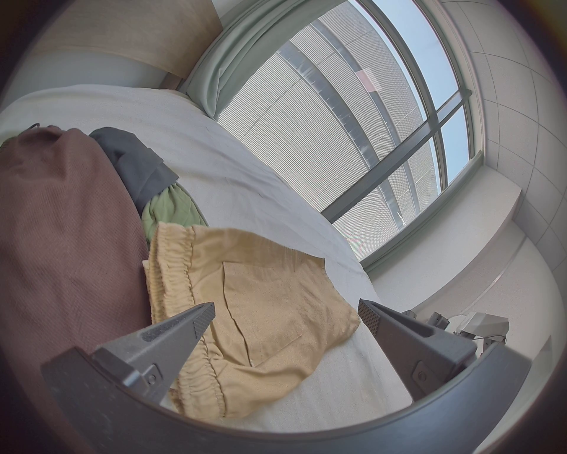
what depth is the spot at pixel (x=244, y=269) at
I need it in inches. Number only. 8.2
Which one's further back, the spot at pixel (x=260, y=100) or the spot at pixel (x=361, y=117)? spot at pixel (x=361, y=117)
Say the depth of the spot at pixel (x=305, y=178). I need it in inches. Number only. 50.8
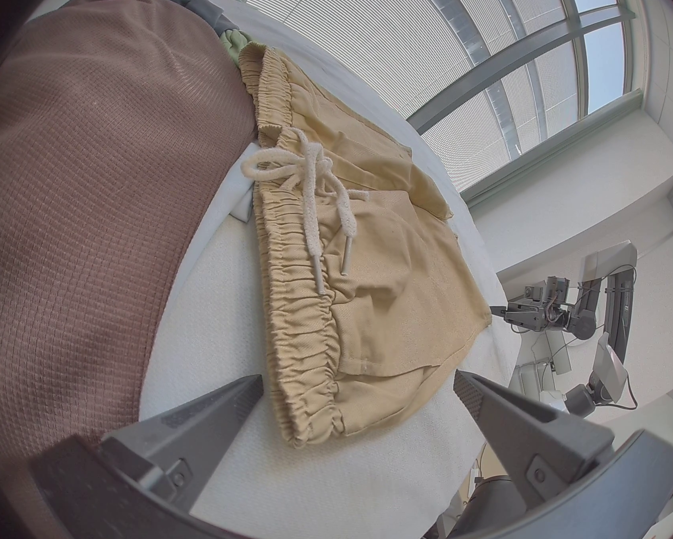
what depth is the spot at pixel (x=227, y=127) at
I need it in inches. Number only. 4.2
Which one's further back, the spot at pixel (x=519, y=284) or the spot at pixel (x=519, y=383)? spot at pixel (x=519, y=284)
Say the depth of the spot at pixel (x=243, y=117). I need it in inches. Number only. 4.9
